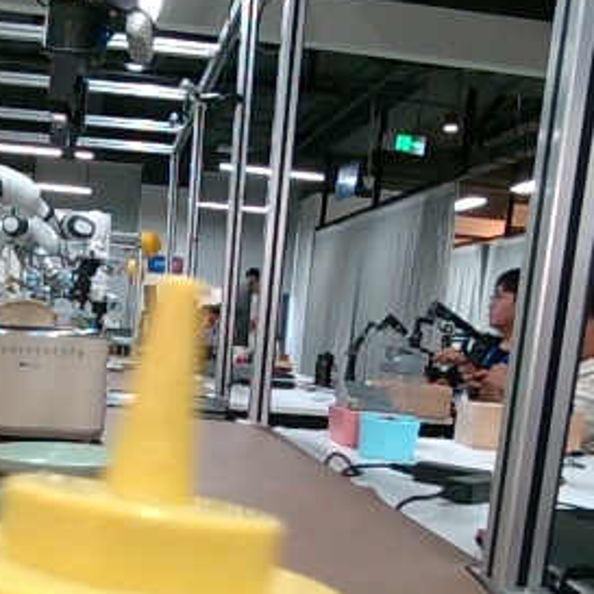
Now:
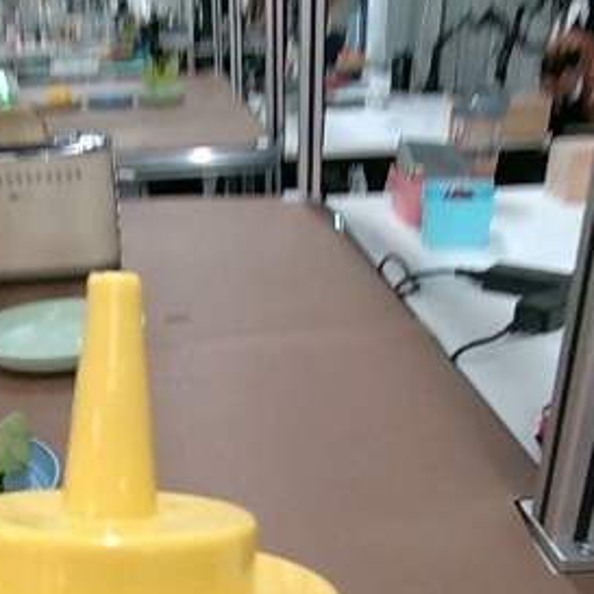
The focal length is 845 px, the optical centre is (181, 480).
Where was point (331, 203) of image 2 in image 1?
[277, 430]
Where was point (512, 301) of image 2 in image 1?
[439, 486]
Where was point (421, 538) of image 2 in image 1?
[392, 581]
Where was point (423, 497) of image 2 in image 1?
[388, 564]
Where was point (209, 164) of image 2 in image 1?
hidden
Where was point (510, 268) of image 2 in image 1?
[435, 465]
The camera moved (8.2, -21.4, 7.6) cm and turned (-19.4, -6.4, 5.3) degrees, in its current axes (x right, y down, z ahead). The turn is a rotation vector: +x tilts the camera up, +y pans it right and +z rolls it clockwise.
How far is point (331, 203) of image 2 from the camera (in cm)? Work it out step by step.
Same point in image 1: (277, 430)
Lens distortion: small
Corrected for the turn = (277, 430) rotated by (19.4, 6.4, -5.3) degrees = (368, 106)
Shift in y = 106 - 203 = -97 px
Pixels from centre = 106 - 480 = -374 px
Depth = (focal length * move down - pixels from centre * move ahead) / shift = (845 * (-21.4) - (-374) * 7.6) / (-97) = (-18083 - (-2842.4)) / (-97) = -15240.6 / (-97) = 157.1 cm
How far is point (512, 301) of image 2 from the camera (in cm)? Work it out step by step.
Same point in image 1: (439, 486)
Lens distortion: small
Corrected for the turn = (439, 486) rotated by (19.4, 6.4, -5.3) degrees = (553, 151)
Shift in y = 151 - 301 = -150 px
Pixels from centre = 151 - 480 = -329 px
Depth = (focal length * move down - pixels from centre * move ahead) / shift = (845 * (-21.4) - (-329) * 7.6) / (-150) = (-18083 - (-2500.4)) / (-150) = -15582.6 / (-150) = 103.9 cm
